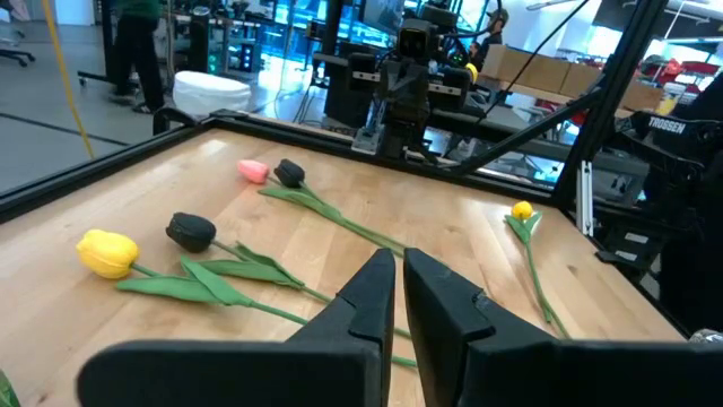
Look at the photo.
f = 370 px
How far in front of the end effector tip, along its axis, is the green stem at 137,267?
19 cm along the approach axis.
left or right of the jaws: the yellow tulip at 106,249
Left, no doubt.
Must the jaws be moved left so they line up with the green stem at 137,267? True or false?
true
how far is the yellow tulip at 106,249 in front of gripper along the direction its pointing
17 cm ahead.
